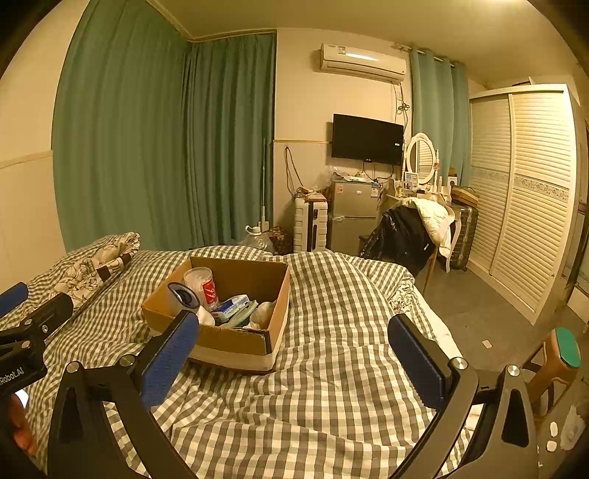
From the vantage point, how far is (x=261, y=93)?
6.073 feet

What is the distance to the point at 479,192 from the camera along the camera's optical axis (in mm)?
1782

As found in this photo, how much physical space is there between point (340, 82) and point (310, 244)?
1.626 m

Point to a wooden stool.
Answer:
(556,365)

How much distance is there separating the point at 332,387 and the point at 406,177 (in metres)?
2.158

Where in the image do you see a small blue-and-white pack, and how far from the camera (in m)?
(230,306), 0.406 m

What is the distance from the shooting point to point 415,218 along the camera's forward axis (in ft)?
3.578

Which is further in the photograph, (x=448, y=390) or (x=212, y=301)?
(x=212, y=301)

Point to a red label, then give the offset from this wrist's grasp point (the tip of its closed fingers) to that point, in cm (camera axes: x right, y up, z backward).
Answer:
(210, 294), offset (-16.6, -5.8, -29.2)

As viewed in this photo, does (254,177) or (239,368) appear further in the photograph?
(254,177)

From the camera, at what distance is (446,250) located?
103.1 centimetres

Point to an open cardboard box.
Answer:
[236,341]

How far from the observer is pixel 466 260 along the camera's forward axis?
6.357 feet

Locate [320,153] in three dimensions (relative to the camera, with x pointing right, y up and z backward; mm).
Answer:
(249, 887, -2022)

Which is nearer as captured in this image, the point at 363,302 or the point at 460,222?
the point at 363,302

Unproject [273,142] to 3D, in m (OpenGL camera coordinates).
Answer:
(-0.201, 1.000, -2.018)

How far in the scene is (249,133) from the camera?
6.601 ft

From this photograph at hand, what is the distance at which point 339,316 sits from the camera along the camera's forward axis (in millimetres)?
391

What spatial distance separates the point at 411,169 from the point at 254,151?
1577mm

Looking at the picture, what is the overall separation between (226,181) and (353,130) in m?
1.340

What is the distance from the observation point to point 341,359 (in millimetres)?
290

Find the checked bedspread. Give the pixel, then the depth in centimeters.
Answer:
[332,390], 24.7 centimeters
